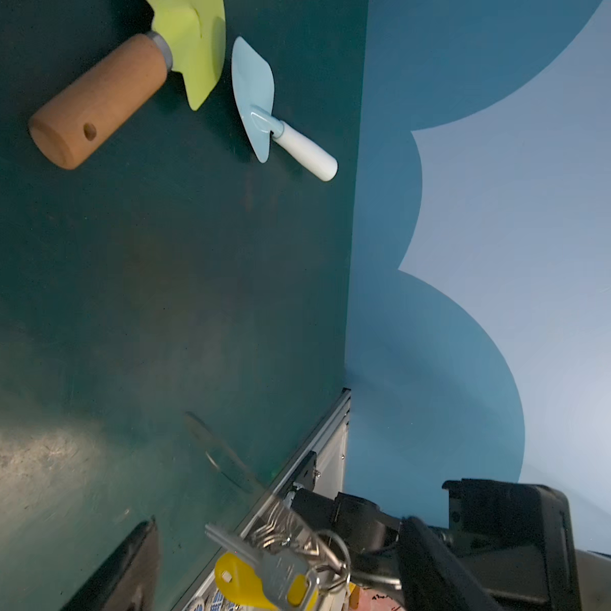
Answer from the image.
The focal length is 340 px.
Q: Relative to the pale blue trowel, tell me if the wooden handle is right or left in the image.
A: left
Q: Okay, so there's the pale blue trowel. Is the wooden handle farther from the camera than that, or closer?
A: closer
